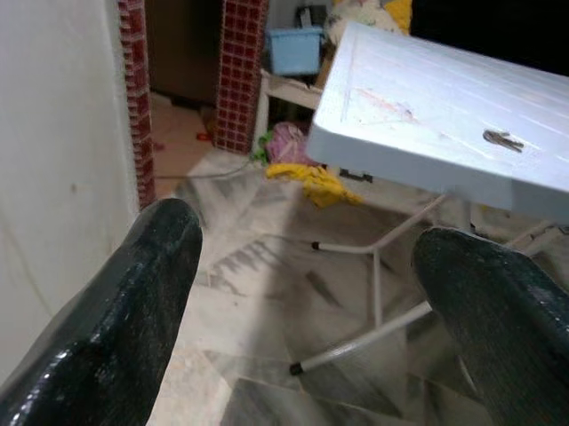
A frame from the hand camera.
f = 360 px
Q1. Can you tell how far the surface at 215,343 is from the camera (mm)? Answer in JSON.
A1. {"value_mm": 928}

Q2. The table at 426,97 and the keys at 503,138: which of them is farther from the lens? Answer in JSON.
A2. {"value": "table"}

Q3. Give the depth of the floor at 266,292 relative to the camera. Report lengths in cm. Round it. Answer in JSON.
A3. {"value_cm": 108}

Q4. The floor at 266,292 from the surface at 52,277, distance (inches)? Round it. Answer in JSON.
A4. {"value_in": 23}

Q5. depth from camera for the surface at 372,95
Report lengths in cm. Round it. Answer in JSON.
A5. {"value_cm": 50}

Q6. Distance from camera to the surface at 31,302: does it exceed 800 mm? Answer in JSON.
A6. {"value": false}

